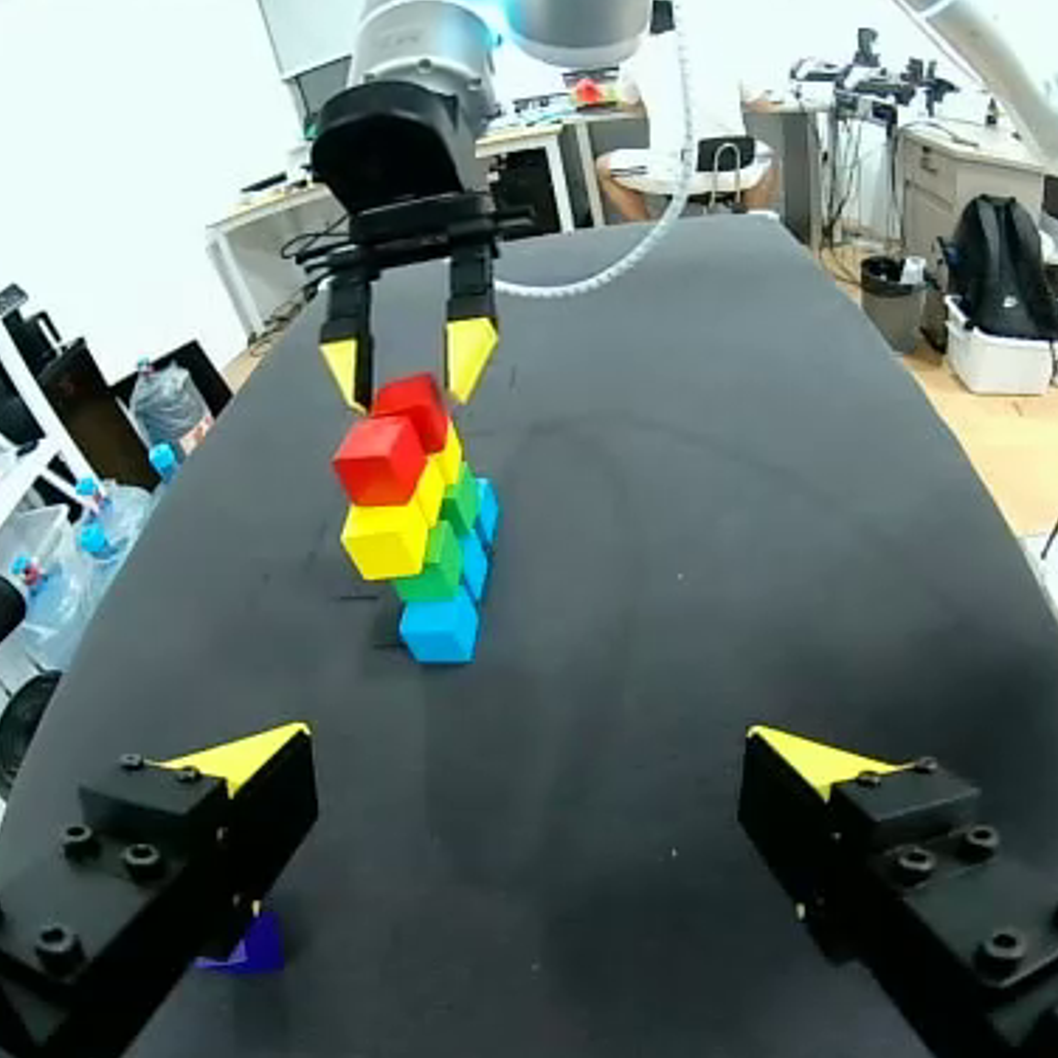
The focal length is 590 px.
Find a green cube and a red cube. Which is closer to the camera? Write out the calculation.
Green cube: pixel (437, 583), depth ≈ 29.1 cm
Red cube: pixel (381, 457), depth ≈ 25.4 cm
Compare the depths: 25.4 < 29.1
Closer to the camera: red cube
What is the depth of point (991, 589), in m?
0.258
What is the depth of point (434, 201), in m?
0.275
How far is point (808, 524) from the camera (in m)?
0.325
